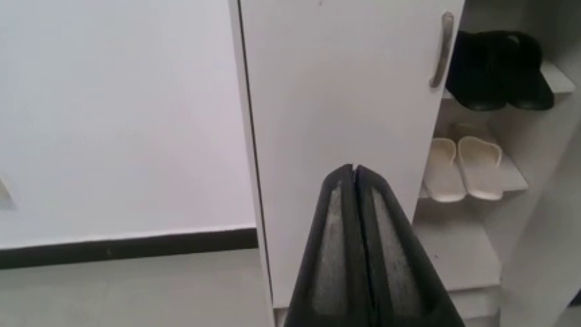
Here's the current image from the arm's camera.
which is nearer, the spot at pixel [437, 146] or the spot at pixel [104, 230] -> the spot at pixel [437, 146]
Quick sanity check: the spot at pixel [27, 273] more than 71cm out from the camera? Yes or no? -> yes
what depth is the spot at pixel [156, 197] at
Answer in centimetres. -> 100cm
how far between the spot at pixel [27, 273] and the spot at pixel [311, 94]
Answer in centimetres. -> 93cm
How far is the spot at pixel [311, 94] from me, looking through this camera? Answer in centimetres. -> 53cm
